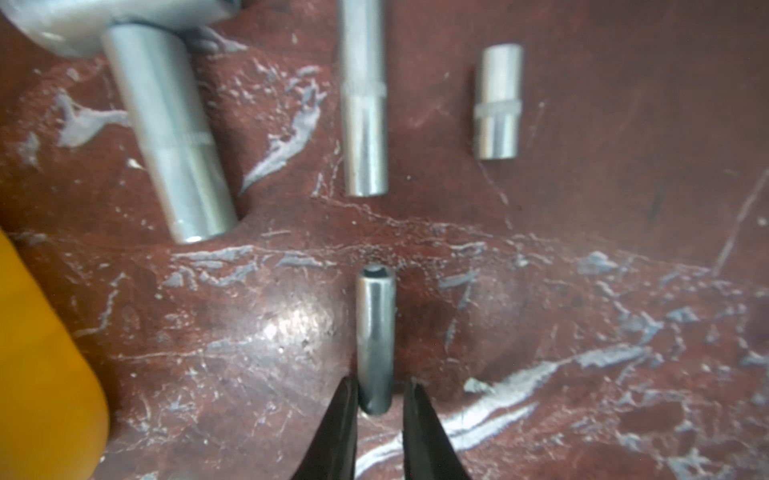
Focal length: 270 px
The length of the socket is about 0.049 m.
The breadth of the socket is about 0.013 m.
